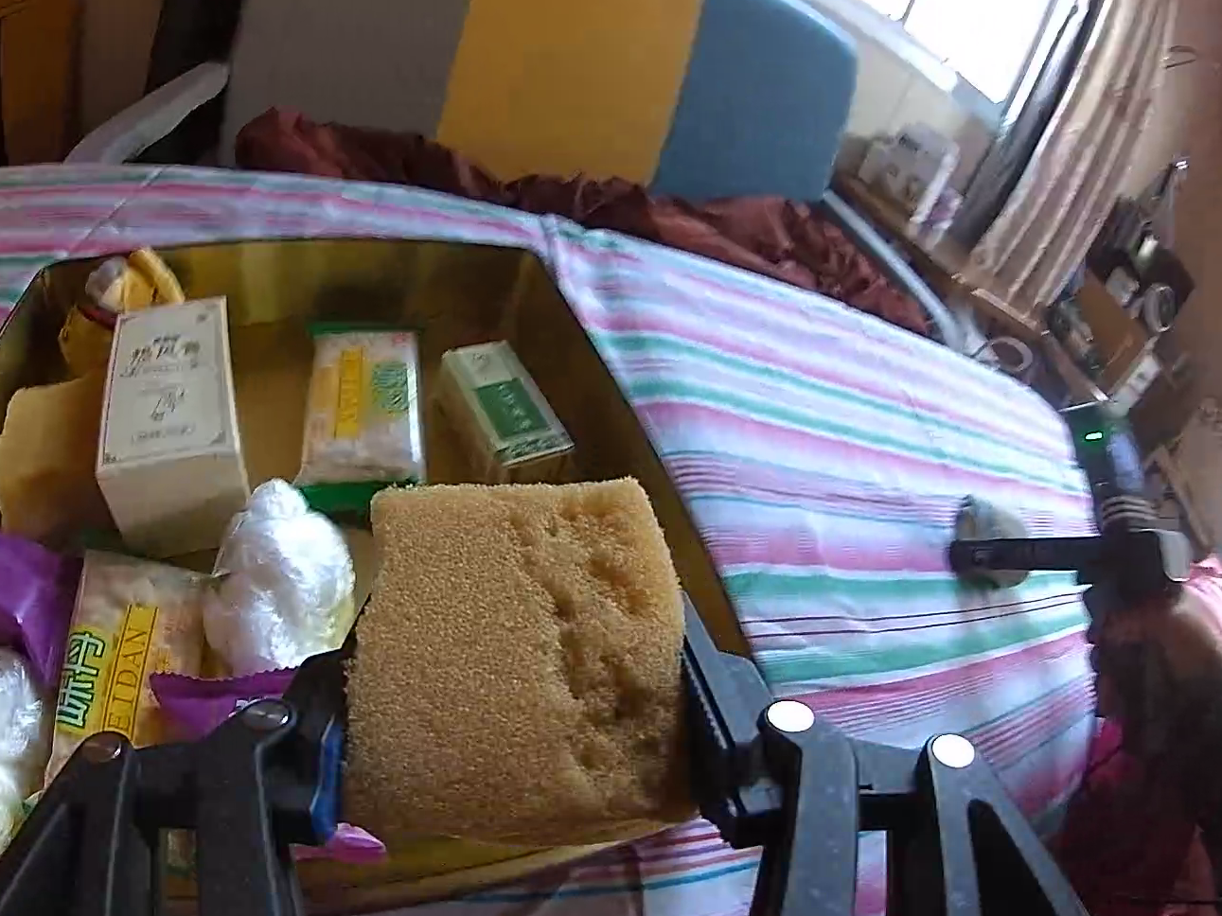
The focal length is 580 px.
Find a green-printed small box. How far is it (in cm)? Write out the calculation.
Location: (493, 404)
Opposite edges: (464, 440), (542, 394)
Span in the image = sqrt((542 - 464)^2 + (440 - 394)^2) = 91 px
Physical span: about 4.0 cm
Distance from the camera = focal length * physical span / span in the image = 580 * 4.0 / 91 = 25.5 cm
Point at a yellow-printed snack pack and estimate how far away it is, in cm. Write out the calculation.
Location: (362, 433)
Opposite edges: (306, 417), (421, 425)
Span in the image = sqrt((421 - 306)^2 + (425 - 417)^2) = 115 px
Physical span: about 5.0 cm
Distance from the camera = focal length * physical span / span in the image = 580 * 5.0 / 115 = 25.2 cm
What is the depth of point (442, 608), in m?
0.094
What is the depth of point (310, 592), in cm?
16.7
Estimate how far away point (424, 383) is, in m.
0.292
